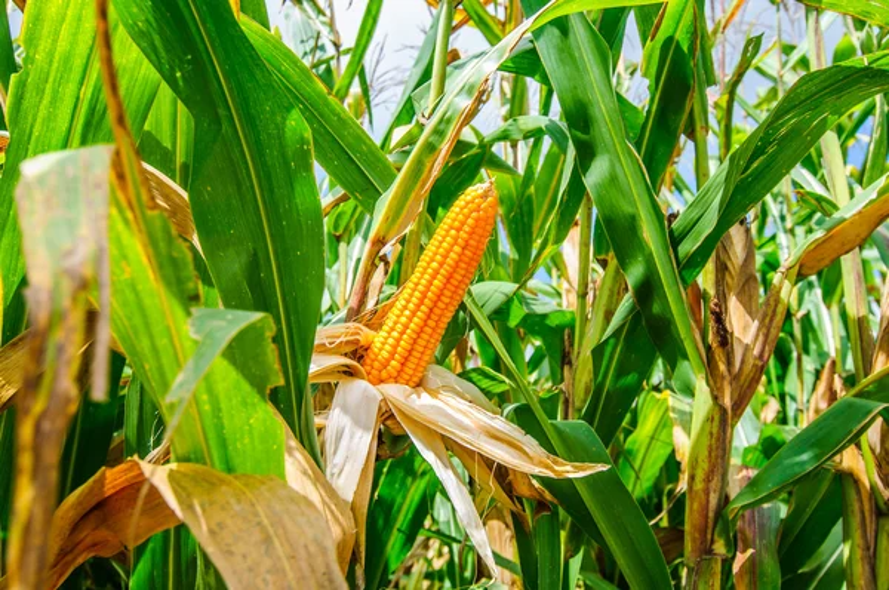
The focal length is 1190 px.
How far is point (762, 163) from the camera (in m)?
1.09
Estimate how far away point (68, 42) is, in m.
0.92
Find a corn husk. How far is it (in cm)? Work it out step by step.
Position in the image: (482, 432)
Edge pixels: (378, 387), (600, 470)
Apparent span = √((600 − 378)² + (470 − 387)²) = 237 px
True span ≈ 18.9 cm
Distance = focal length × true span / apparent span = 1190 × 18.9 / 237 = 94.9 cm
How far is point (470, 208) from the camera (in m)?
0.95
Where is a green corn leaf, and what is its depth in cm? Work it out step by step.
Position in the image: (328, 123)
Edge pixels: (248, 20), (380, 194)
Apparent span = √((380 − 248)² + (194 − 20)²) = 218 px
True span ≈ 19.7 cm
Distance = focal length × true span / apparent span = 1190 × 19.7 / 218 = 107.5 cm
